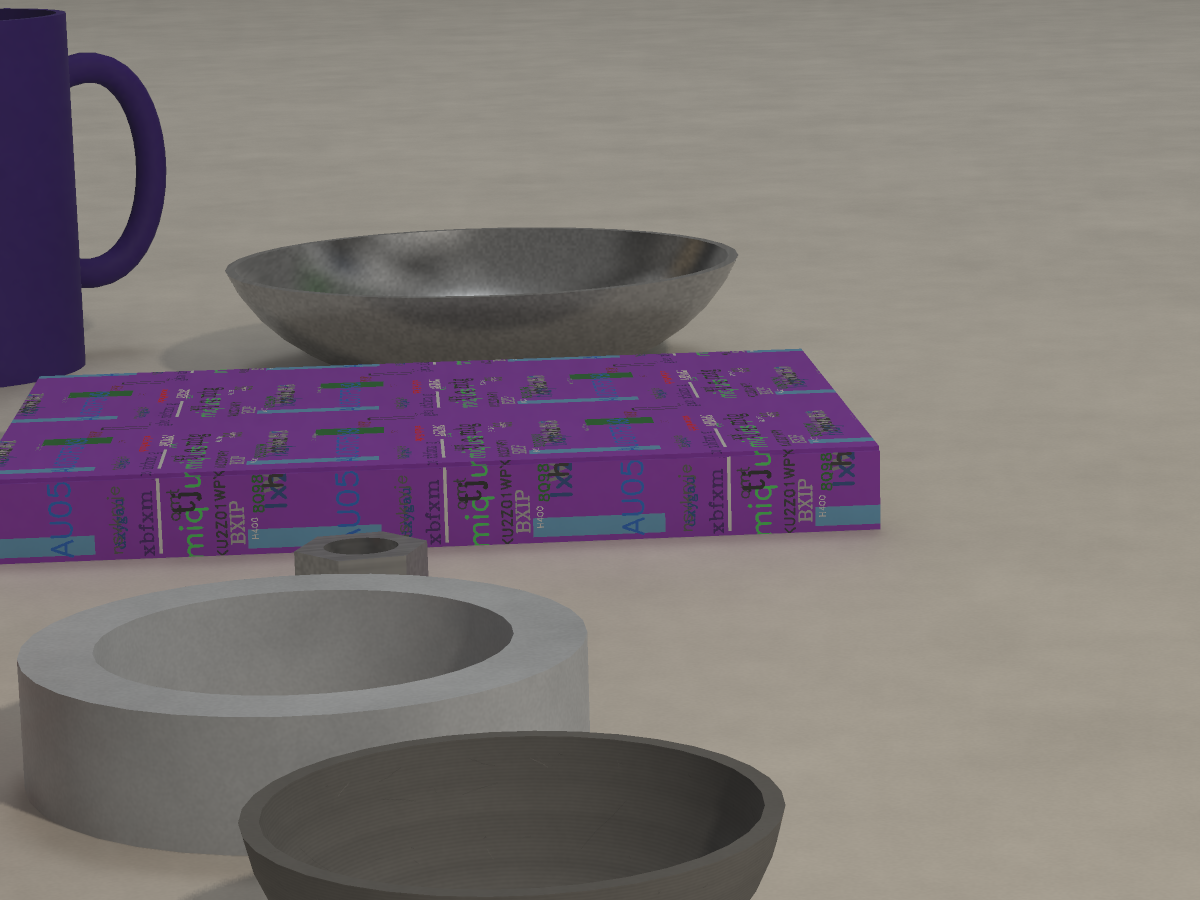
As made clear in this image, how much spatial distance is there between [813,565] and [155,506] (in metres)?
0.155

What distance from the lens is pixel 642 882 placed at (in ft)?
1.434

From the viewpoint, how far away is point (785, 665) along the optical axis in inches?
25.58

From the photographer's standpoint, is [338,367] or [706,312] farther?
[706,312]

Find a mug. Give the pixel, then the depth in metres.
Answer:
[49,193], 1.005 metres

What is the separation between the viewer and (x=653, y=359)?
89.8 centimetres

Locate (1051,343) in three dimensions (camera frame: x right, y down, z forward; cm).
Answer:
(14.4, -3.4, 103.0)

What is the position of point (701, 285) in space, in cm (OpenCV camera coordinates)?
(3.0, -4.9, 96.4)

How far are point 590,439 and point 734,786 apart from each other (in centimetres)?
30.3

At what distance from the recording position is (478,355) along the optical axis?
0.941 m

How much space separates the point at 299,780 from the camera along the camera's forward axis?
48.9cm

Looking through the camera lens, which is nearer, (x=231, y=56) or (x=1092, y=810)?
(x=1092, y=810)

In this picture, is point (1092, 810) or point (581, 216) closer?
point (1092, 810)

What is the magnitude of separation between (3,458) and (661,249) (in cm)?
32.2

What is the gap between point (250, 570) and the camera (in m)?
0.745

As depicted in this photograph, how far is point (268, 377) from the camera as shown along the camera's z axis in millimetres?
885

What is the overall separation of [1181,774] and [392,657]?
15.3 cm

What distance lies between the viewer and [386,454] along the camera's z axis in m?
0.773
